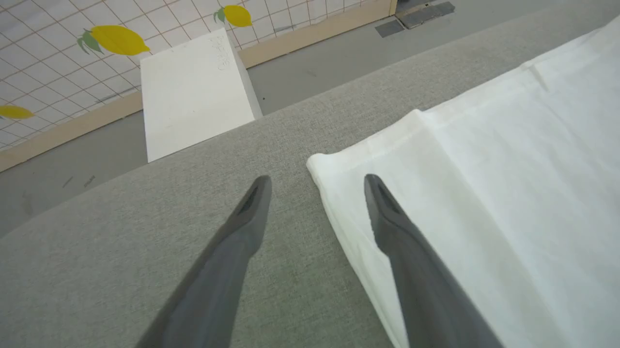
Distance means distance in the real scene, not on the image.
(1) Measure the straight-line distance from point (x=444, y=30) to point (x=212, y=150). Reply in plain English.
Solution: Measured point to point, point (x=444, y=30) and point (x=212, y=150) are 28.9 in apart.
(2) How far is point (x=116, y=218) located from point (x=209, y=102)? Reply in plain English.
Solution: Between point (x=116, y=218) and point (x=209, y=102), the distance is 13.9 in.
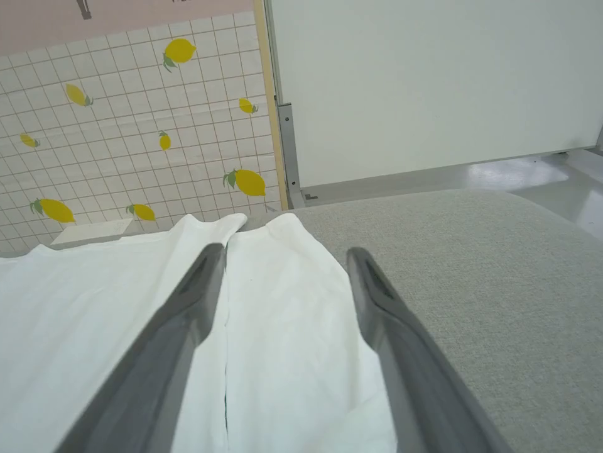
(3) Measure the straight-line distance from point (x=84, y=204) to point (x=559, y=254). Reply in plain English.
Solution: Measured point to point, point (x=84, y=204) and point (x=559, y=254) are 41.3 in apart.
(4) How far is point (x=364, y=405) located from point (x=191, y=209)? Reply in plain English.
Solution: Between point (x=364, y=405) and point (x=191, y=209), the distance is 32.3 in.
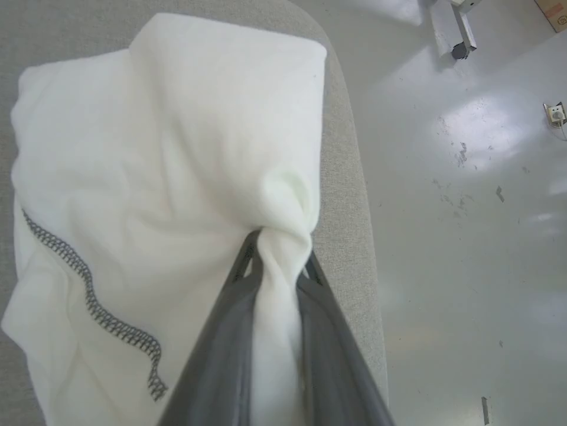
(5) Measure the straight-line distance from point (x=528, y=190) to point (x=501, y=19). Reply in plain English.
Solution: Measured point to point, point (x=528, y=190) and point (x=501, y=19) are 35.0 in apart.
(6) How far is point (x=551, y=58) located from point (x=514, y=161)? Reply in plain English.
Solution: Between point (x=551, y=58) and point (x=514, y=161), the distance is 36.8 in.
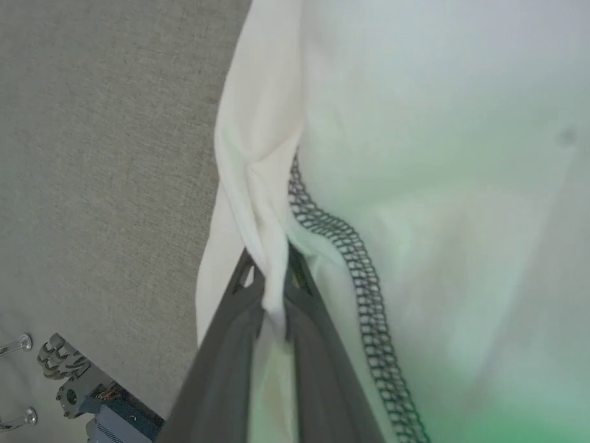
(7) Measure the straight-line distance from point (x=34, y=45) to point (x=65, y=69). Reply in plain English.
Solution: Measured point to point, point (x=34, y=45) and point (x=65, y=69) are 1.7 in apart.
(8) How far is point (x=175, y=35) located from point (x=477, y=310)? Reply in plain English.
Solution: Between point (x=175, y=35) and point (x=477, y=310), the distance is 6.4 in.
